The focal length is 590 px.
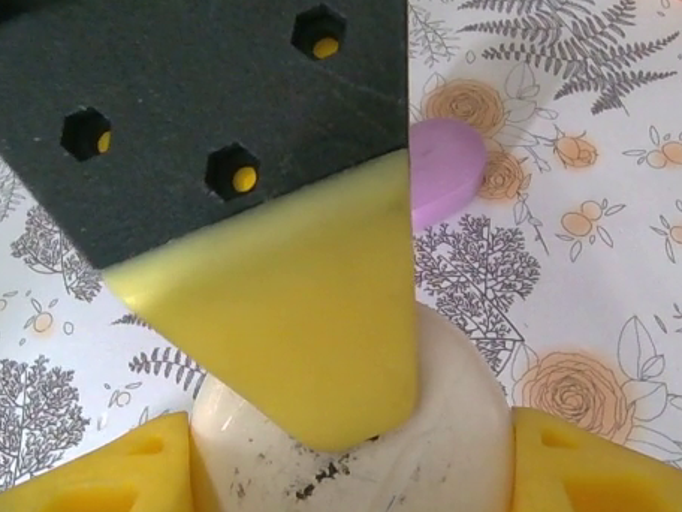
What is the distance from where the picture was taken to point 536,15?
31.2cm

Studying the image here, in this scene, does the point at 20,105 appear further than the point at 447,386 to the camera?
No

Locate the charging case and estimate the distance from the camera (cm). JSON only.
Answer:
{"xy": [443, 467], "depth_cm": 7.9}

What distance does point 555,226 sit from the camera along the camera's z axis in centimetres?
25.6

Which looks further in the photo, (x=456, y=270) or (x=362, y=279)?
(x=456, y=270)

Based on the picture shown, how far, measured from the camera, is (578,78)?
0.290 meters

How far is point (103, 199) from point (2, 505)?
0.124ft

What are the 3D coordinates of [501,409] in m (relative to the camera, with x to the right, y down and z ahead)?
(0.023, 0.022, 0.085)

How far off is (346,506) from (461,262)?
0.186m

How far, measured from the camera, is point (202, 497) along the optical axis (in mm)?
69

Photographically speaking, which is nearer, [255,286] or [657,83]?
[255,286]

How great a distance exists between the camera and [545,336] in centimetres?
23.5

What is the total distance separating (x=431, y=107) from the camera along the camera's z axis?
0.293 m

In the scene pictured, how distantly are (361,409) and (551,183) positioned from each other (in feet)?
0.716

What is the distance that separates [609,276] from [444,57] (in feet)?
0.469

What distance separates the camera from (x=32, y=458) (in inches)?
9.42

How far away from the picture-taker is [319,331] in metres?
0.067

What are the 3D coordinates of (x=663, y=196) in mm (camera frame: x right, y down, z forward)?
(142, -26, 255)
